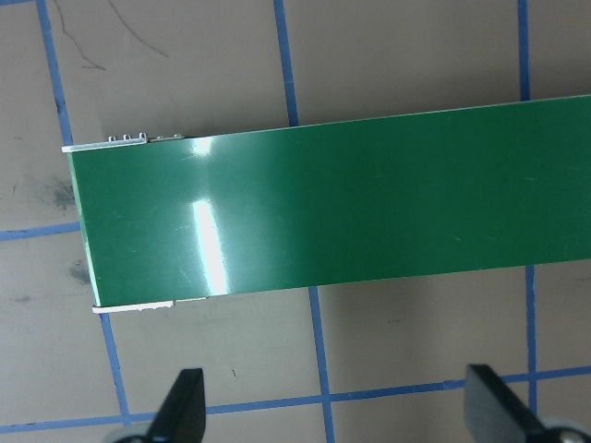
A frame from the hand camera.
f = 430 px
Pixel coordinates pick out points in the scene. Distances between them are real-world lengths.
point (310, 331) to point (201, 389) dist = 36.0 cm.
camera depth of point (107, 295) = 41.6 cm.
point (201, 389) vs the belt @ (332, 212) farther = The belt @ (332, 212).
